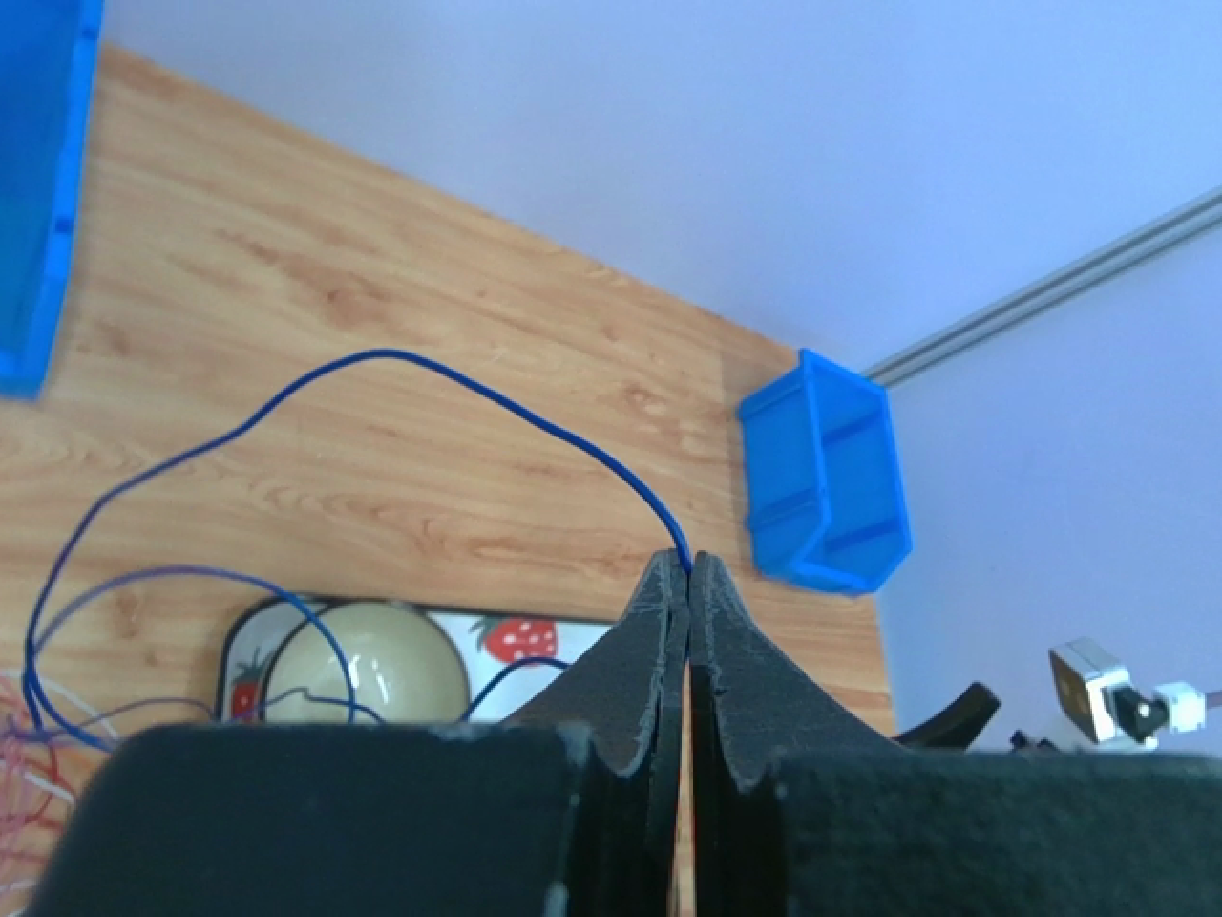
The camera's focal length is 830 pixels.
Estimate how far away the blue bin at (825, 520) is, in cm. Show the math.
Real size ≈ 25.6 cm
Edge pixels: (800, 358), (838, 590)
Size in the image = √((838 - 800)² + (590 - 358)²) = 235 px
Distance = focal length · real size / size in the image = 830 · 25.6 / 235 = 90.4 cm
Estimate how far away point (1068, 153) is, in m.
0.800
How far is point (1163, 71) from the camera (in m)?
0.715
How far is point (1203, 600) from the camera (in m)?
0.820
